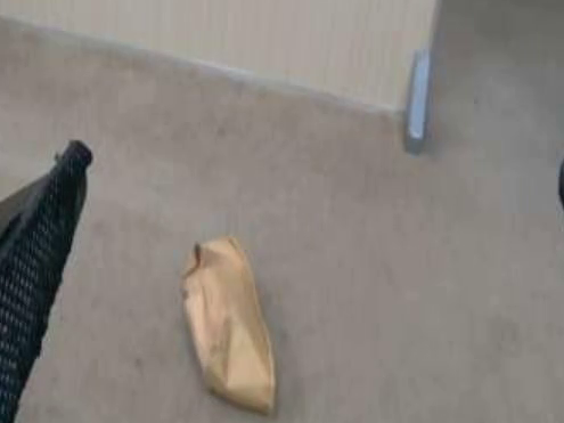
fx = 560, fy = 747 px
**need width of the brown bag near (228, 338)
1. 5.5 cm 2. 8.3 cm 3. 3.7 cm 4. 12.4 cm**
2. 8.3 cm

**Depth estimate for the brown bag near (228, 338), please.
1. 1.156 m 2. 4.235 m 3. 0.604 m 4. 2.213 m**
3. 0.604 m

